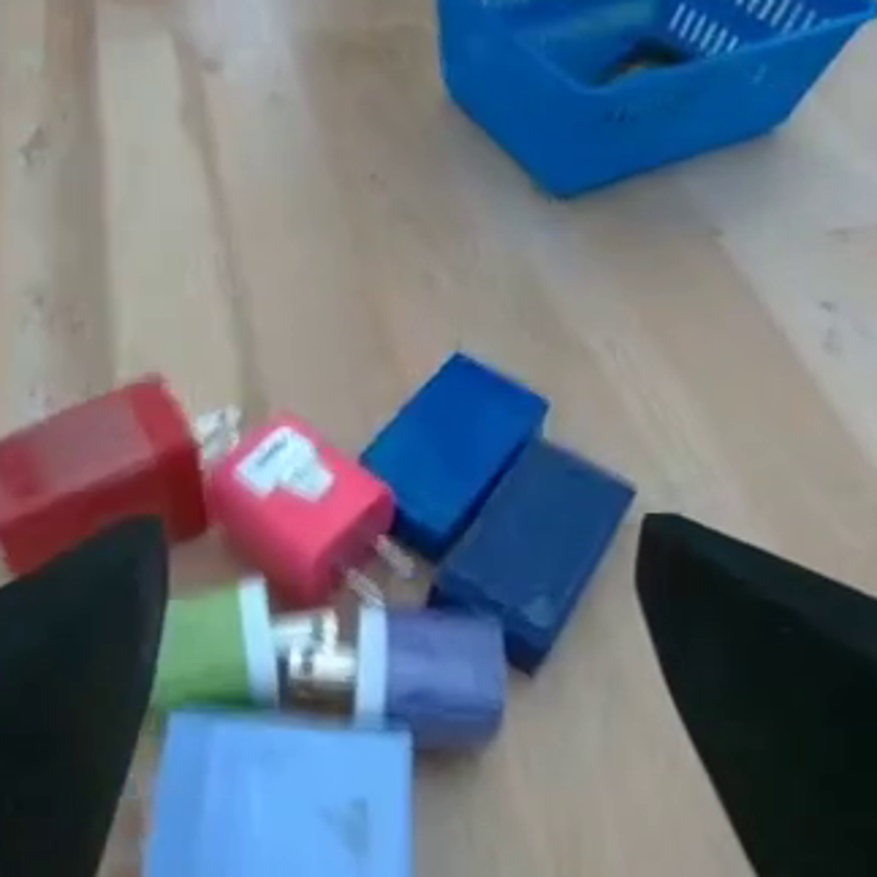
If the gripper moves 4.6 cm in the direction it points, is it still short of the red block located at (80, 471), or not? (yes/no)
Yes.

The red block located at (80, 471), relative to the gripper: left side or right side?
Left.

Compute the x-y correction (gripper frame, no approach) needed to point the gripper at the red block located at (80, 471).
Left 6.8 cm, down 3.5 cm.

